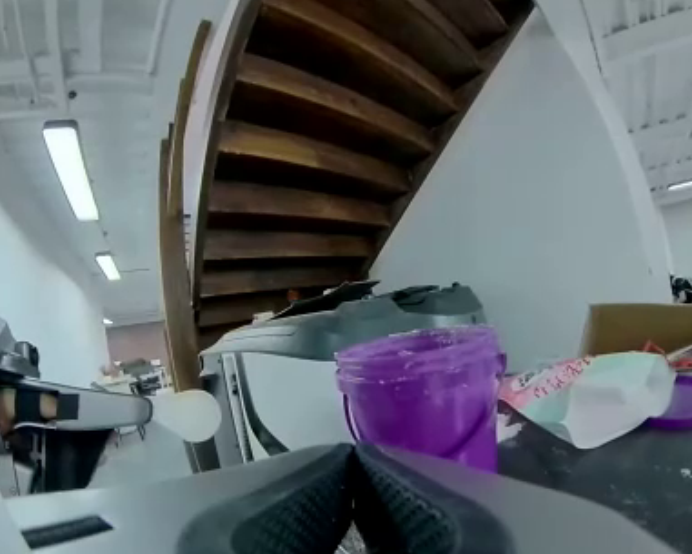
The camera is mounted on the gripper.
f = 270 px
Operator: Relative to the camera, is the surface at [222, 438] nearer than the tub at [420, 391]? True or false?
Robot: False
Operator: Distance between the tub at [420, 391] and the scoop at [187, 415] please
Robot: Somewhere around 21 centimetres.
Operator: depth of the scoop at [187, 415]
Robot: It's roughly 21 centimetres from the lens.
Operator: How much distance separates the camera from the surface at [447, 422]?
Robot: 19 centimetres or so.
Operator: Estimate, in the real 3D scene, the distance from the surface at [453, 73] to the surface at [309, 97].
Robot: Straight line: 89 centimetres.
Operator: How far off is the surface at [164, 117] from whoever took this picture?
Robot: 139 centimetres.
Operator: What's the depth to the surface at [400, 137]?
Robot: It's roughly 141 centimetres from the lens.
